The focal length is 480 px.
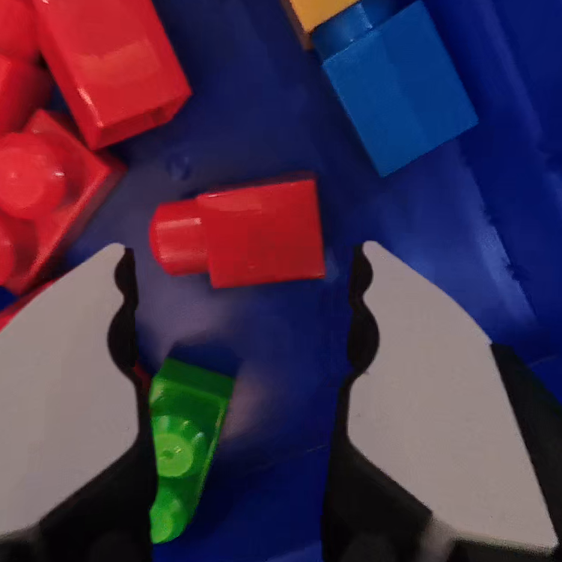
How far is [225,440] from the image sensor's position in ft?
0.695

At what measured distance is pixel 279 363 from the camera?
20.1 cm

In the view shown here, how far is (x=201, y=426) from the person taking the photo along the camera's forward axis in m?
0.175

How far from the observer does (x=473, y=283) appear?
0.616 feet

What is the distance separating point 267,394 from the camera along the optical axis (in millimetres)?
205

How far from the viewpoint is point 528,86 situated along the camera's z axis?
0.387 feet

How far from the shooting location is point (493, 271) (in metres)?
0.186

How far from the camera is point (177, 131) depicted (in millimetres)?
177

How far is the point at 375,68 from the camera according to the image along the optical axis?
5.42 inches
